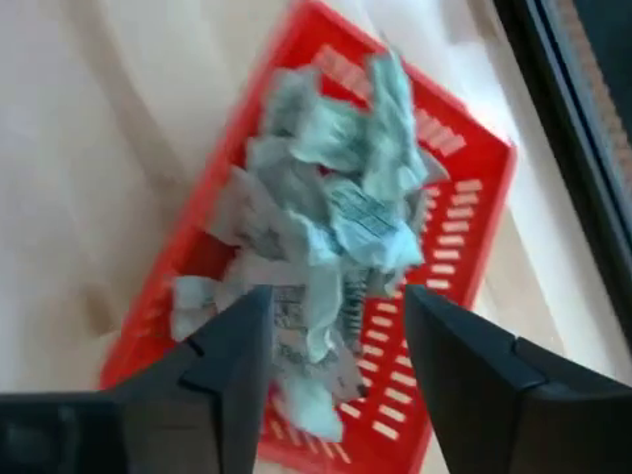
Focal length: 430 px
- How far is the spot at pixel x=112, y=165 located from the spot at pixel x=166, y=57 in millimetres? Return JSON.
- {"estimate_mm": 55}
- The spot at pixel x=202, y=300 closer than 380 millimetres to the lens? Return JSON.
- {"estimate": true}
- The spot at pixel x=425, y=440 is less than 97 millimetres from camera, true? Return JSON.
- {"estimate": false}
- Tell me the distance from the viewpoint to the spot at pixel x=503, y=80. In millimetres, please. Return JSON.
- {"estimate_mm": 267}
